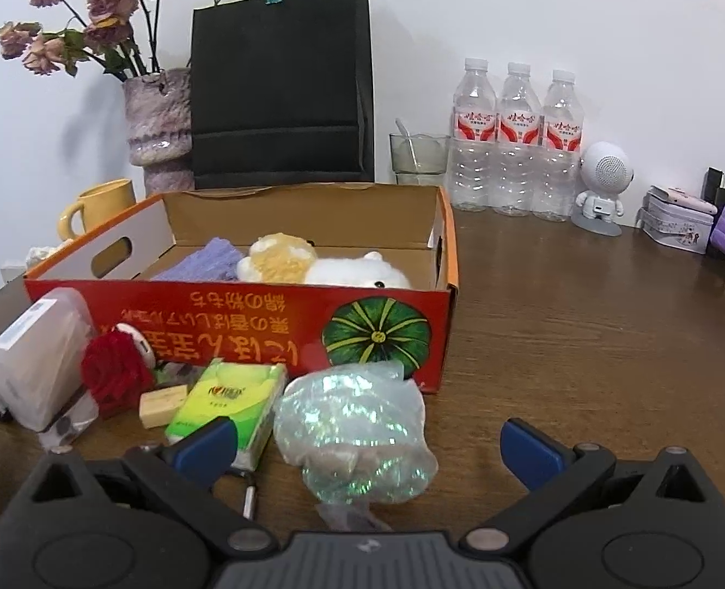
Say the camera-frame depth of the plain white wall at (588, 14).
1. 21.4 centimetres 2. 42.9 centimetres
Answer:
2
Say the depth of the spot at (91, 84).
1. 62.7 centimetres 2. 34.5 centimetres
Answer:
1
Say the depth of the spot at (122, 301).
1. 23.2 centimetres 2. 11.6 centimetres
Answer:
1
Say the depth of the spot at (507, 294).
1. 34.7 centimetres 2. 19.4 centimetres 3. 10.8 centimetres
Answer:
1
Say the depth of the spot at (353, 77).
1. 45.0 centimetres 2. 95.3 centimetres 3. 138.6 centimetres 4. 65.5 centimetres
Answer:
1
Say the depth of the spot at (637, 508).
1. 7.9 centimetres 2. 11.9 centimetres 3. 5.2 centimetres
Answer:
3
